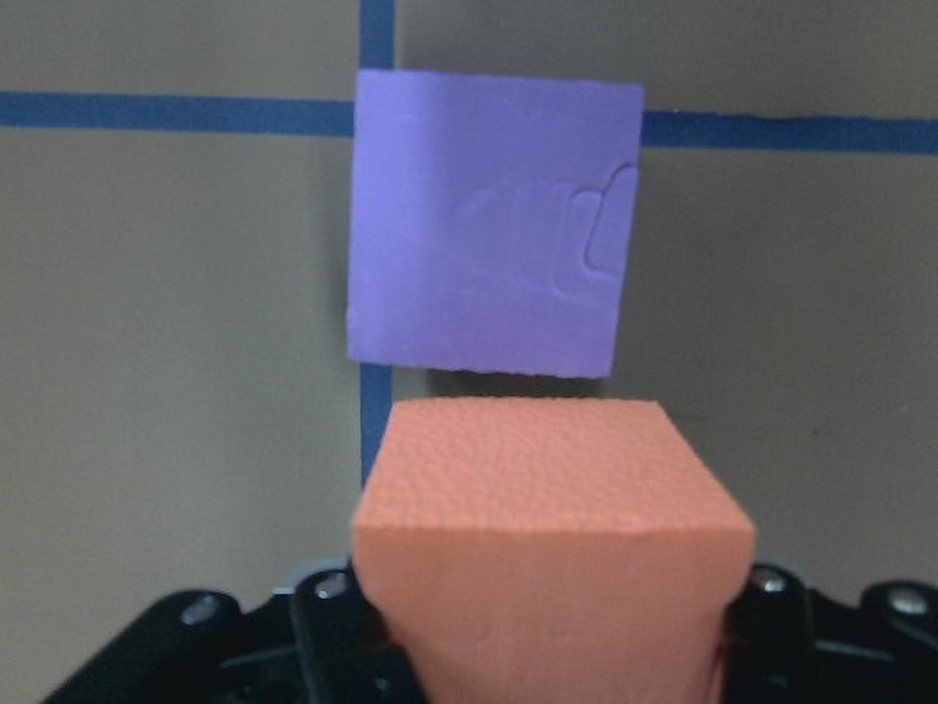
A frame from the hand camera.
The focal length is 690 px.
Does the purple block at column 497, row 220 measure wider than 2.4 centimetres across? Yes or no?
Yes

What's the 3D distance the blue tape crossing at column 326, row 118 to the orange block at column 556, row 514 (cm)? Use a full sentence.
In the real scene, the blue tape crossing at column 326, row 118 and the orange block at column 556, row 514 are separated by 14 centimetres, point to point.

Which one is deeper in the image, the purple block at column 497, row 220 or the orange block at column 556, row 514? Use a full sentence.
Between the purple block at column 497, row 220 and the orange block at column 556, row 514, the one that lies farther from the camera is the purple block.

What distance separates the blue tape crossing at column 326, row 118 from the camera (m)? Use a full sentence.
From where the picture was taken, the blue tape crossing at column 326, row 118 is about 0.20 metres away.

